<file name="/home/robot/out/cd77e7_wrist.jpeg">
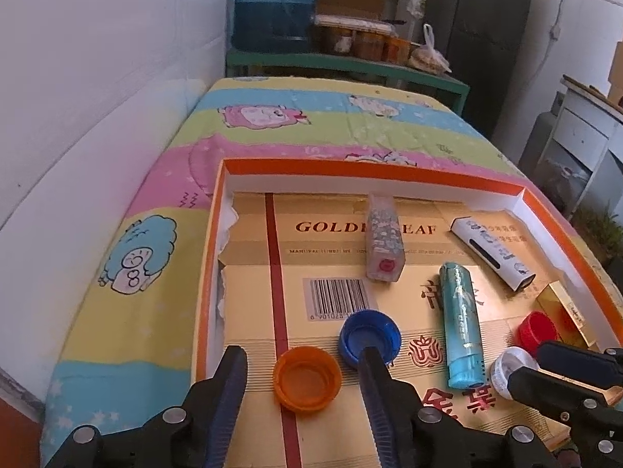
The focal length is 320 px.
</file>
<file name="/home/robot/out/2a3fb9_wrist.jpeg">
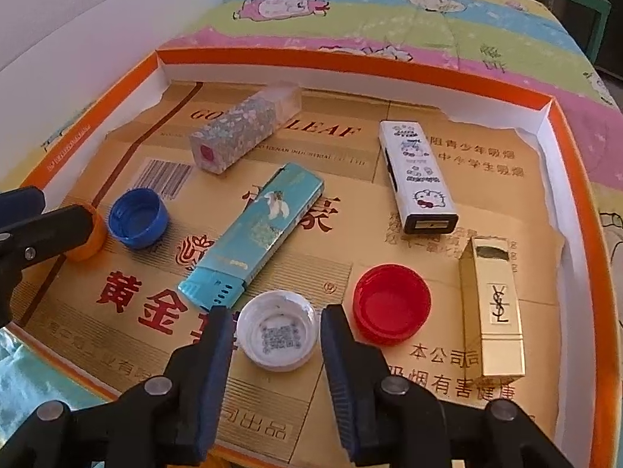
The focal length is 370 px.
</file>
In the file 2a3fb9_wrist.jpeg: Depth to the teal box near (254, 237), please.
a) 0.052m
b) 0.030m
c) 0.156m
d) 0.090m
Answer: c
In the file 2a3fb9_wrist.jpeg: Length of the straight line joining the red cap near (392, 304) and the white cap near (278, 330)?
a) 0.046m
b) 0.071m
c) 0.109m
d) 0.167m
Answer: a
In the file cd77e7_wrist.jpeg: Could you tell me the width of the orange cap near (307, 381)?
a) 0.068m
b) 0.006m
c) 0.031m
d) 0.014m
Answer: c
